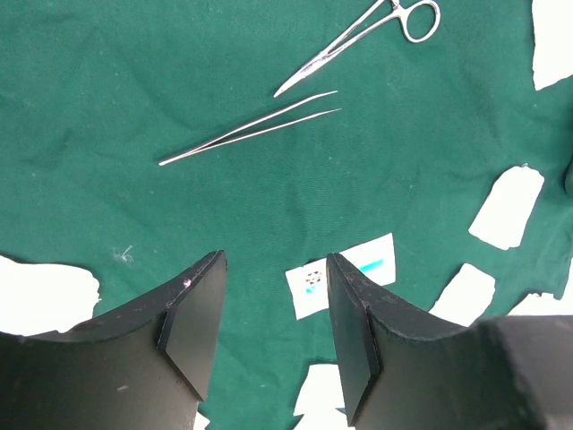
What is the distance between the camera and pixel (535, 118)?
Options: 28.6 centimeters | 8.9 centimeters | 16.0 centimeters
28.6 centimeters
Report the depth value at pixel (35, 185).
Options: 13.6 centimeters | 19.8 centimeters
19.8 centimeters
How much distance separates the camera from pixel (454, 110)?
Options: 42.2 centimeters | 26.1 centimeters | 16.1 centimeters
26.1 centimeters
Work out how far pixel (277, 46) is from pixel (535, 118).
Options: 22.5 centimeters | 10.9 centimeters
22.5 centimeters
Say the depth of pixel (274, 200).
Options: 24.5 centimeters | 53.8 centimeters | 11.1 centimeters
24.5 centimeters
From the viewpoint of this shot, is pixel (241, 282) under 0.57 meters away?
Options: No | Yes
Yes
